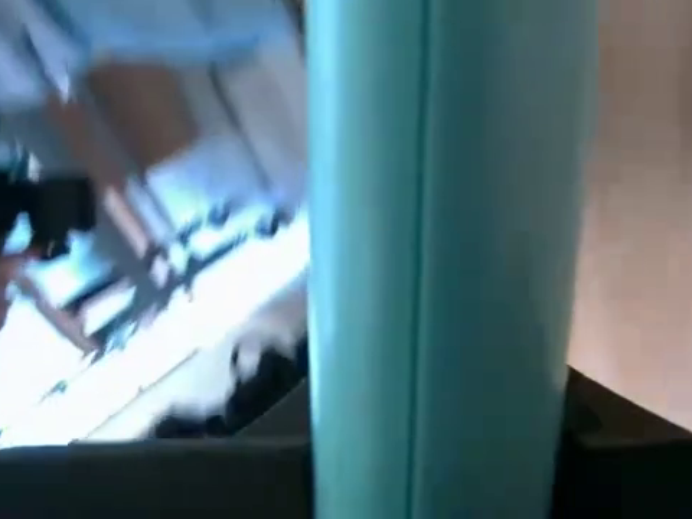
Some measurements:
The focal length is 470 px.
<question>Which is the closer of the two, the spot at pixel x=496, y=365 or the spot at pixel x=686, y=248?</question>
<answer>The nearer to the camera, of the spot at pixel x=496, y=365 and the spot at pixel x=686, y=248, is the spot at pixel x=496, y=365.</answer>
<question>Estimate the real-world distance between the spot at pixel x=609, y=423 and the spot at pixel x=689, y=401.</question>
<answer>Straight-line distance, the spot at pixel x=609, y=423 to the spot at pixel x=689, y=401: 12.9 cm.</answer>
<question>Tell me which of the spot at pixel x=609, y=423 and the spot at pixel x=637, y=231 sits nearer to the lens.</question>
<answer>Between the spot at pixel x=609, y=423 and the spot at pixel x=637, y=231, the one closer to the camera is the spot at pixel x=609, y=423.</answer>
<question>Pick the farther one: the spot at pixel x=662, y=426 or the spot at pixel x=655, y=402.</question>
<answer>Of the two, the spot at pixel x=662, y=426 and the spot at pixel x=655, y=402, the farther is the spot at pixel x=655, y=402.</answer>
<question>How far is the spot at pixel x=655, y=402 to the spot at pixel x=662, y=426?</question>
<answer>The segment joining the spot at pixel x=655, y=402 and the spot at pixel x=662, y=426 has a length of 13.3 cm.</answer>
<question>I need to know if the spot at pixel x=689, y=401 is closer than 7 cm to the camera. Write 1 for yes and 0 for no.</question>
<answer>0</answer>
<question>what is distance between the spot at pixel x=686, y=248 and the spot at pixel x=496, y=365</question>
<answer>The straight-line distance between the spot at pixel x=686, y=248 and the spot at pixel x=496, y=365 is 10.7 cm.</answer>
